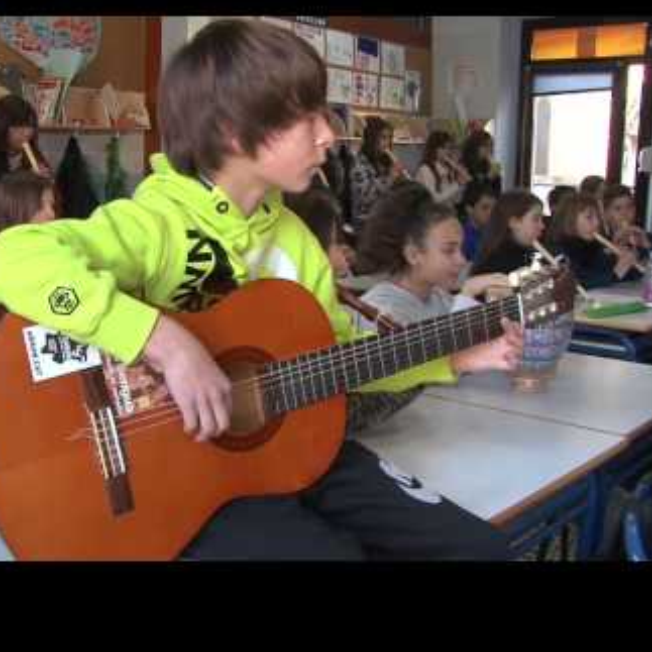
> Tell me how long the guitar bridge is, end to end. In m, please.
0.20 m.
> How wide is the guitar bridge, for grasping purposes? In m, please.
0.03 m.
> For this image, determine the depth of the guitar bridge. In m, please.
1.83 m.
> Using depth, how far is the guitar bridge at <107, 443> from the acoustic guitar at <138, 447>? In m, please.
0.04 m.
> depth of the acoustic guitar
In m, please.
1.85 m.
